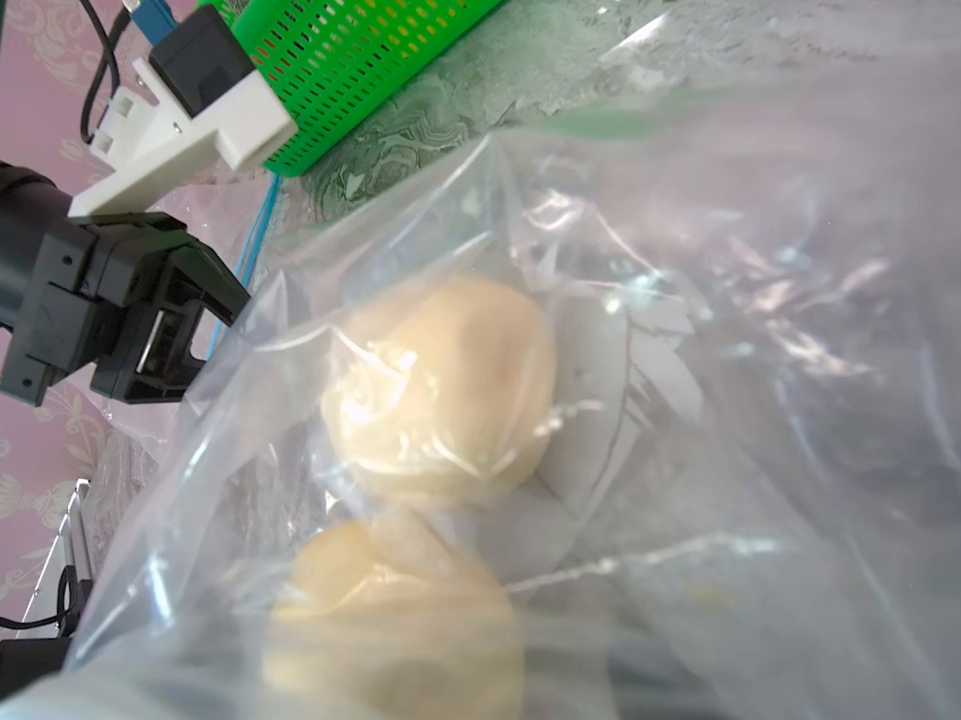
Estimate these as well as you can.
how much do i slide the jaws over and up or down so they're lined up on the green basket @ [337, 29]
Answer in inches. left 1.9, then up 5.2
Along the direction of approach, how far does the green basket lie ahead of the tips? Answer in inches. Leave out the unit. 9.9
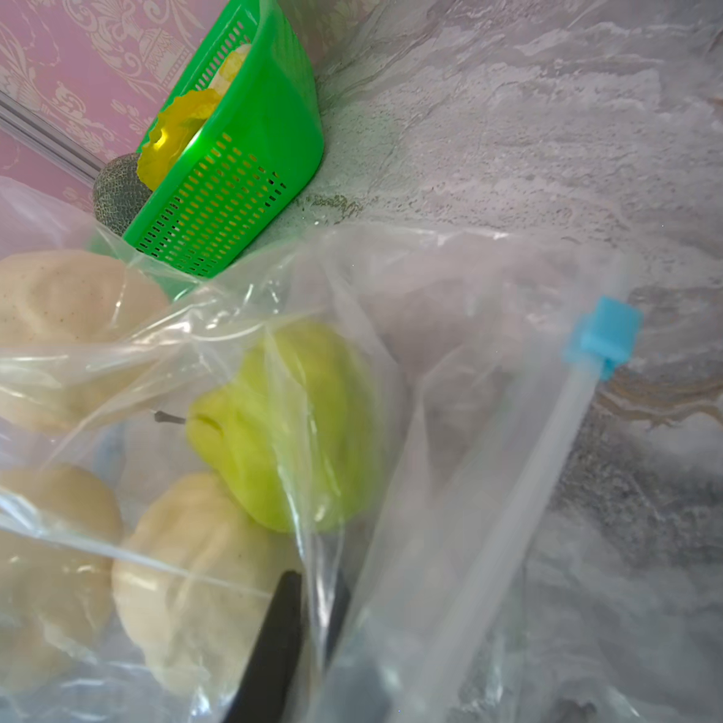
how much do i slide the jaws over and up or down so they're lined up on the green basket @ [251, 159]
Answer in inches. left 1.8, then up 3.0
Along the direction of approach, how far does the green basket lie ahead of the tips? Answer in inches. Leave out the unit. 11.3
